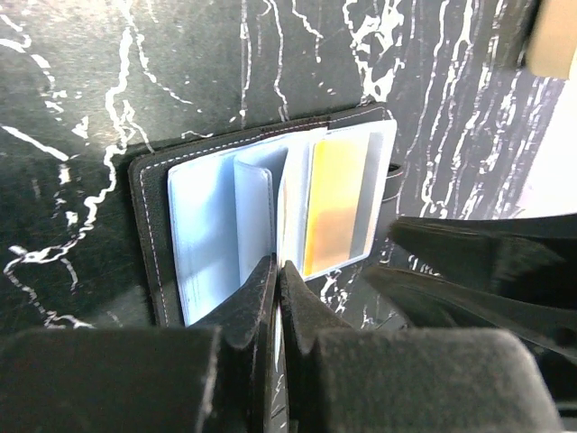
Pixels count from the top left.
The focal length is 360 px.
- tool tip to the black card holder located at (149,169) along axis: 1 cm
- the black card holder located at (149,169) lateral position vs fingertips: 4 cm left
